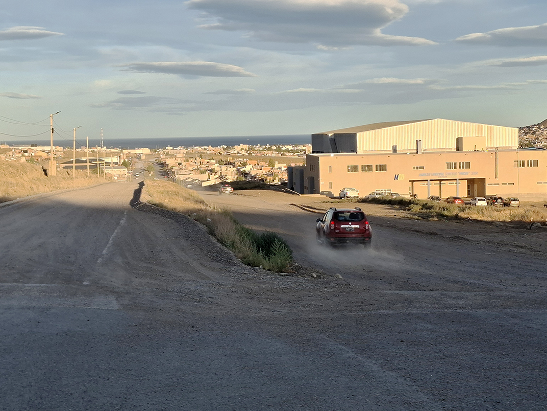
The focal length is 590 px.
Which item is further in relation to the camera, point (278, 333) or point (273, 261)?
point (273, 261)

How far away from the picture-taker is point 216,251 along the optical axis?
54.9 feet

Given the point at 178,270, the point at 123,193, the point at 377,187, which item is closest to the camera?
the point at 178,270

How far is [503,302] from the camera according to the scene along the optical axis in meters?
11.0

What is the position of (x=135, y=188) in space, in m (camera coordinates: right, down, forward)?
(-12.15, -1.46, 51.97)

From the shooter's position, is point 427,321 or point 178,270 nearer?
point 427,321

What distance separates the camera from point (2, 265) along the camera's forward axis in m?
14.1

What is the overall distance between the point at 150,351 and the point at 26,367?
1.48m

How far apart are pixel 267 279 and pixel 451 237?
15315 millimetres

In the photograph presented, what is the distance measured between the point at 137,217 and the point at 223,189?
50895 mm

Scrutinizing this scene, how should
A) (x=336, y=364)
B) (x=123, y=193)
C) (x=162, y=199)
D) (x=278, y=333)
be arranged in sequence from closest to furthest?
(x=336, y=364) → (x=278, y=333) → (x=162, y=199) → (x=123, y=193)

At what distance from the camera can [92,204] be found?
3432 centimetres

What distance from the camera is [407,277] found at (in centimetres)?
1445

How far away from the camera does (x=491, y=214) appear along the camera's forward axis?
37.1m

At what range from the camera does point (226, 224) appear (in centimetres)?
2179

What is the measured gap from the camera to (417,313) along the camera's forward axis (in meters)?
9.98

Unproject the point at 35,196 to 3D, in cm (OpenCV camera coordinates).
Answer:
(-1669, -66, 4133)

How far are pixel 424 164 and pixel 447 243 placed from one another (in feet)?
177

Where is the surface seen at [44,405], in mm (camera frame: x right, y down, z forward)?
(-2269, 1977, 5818)

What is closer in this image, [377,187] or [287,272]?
[287,272]

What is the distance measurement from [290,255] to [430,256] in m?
5.36

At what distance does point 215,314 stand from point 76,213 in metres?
20.8

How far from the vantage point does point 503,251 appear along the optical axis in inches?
814
